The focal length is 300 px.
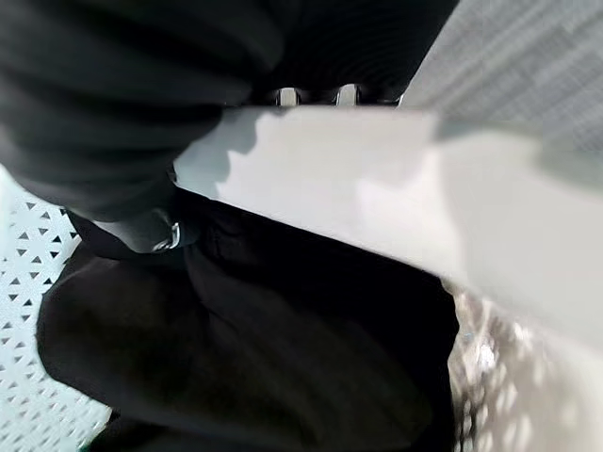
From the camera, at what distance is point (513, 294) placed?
39 millimetres

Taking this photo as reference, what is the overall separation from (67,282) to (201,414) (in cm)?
6.8

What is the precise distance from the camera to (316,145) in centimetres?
4.9

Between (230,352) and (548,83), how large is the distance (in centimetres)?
70.6

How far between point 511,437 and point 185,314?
0.107 meters

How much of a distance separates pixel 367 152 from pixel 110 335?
0.371 feet

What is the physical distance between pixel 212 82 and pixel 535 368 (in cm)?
10.2

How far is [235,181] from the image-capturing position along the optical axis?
0.199 feet

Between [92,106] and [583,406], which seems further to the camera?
[583,406]

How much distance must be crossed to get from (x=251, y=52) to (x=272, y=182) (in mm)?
21

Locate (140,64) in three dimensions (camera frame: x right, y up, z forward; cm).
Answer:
(-1.9, 2.2, 3.8)

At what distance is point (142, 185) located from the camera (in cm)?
6.4

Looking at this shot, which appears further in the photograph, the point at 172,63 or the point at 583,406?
the point at 583,406

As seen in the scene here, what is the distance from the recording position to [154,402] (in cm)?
9.6

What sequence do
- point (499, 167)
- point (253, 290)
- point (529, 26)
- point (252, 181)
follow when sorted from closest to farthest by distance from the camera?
point (499, 167), point (252, 181), point (253, 290), point (529, 26)

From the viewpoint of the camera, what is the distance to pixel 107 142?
0.154ft

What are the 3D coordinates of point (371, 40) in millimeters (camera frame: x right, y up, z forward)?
(14, 34, 50)

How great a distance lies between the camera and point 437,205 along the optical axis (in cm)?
4.1

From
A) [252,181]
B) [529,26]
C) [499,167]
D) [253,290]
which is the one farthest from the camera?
[529,26]

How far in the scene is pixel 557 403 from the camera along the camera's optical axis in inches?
2.78

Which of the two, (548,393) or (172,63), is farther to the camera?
(548,393)

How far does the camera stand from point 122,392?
0.098 m

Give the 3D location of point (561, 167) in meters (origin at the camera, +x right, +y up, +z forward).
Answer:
(0.031, 0.008, 0.033)
